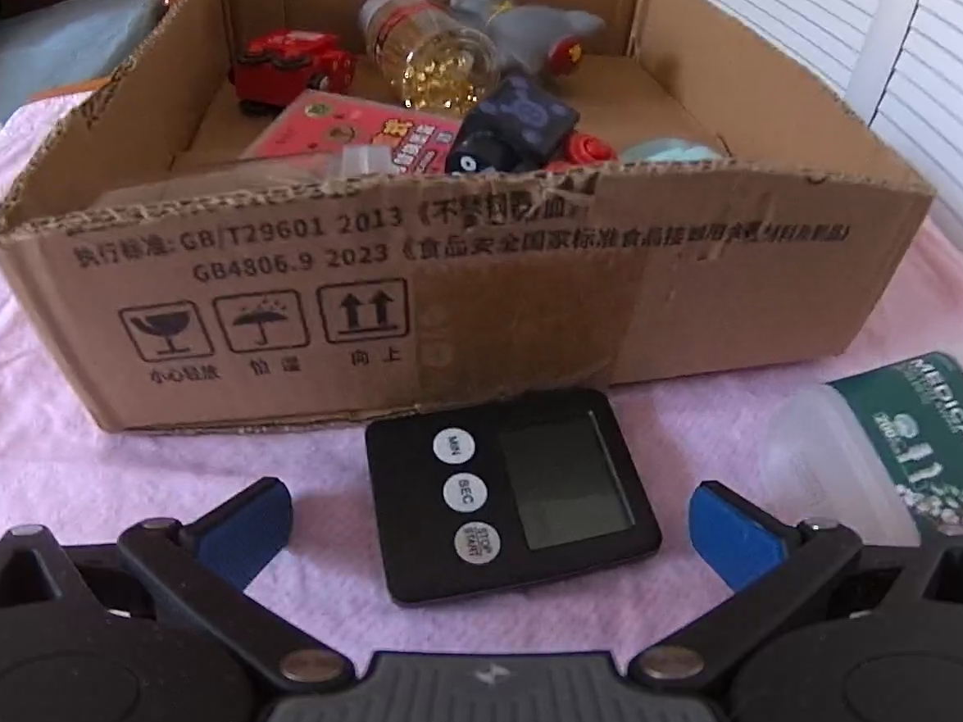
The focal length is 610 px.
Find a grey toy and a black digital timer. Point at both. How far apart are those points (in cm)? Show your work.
Grey toy: pixel (532, 24), depth ≈ 26.2 cm
Black digital timer: pixel (511, 493), depth ≈ 15.1 cm
Gap in the image plane ≈ 18.8 cm
Depth gap = 26.2 - 15.1 = 11.1 cm
Total distance = √(gap in the image plane² + depth gap²) = √(18.8² + 11.1²) = 21.8 cm
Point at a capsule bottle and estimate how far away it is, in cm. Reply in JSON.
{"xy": [433, 53], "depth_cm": 24.3}
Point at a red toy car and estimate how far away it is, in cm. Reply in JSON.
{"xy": [290, 65], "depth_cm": 23.7}
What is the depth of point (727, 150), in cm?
26.1
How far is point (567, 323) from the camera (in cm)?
15.4
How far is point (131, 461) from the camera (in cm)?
15.3
